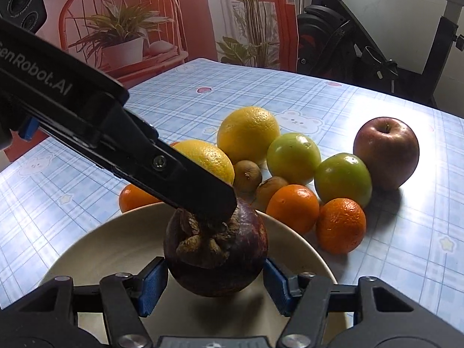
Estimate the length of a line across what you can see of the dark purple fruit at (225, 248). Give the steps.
True span ≈ 4.8 cm
Edge pixels: (165, 258), (267, 242)
Apparent span = √((267 − 165)² + (258 − 242)²) = 103 px
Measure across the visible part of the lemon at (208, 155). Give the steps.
True span ≈ 4.7 cm
Edge pixels: (184, 140), (234, 173)
Apparent span = √((234 − 184)² + (173 − 140)²) = 60 px
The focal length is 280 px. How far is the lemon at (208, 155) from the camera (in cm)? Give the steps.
Depth = focal length × true span / apparent span = 280 × 4.7 / 60 = 21.9 cm
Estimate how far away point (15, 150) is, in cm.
72.7
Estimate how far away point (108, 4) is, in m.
0.66
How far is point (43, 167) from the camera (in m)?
0.34
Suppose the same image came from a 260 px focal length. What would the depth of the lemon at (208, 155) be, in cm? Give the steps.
Depth = focal length × true span / apparent span = 260 × 4.7 / 60 = 20.4 cm
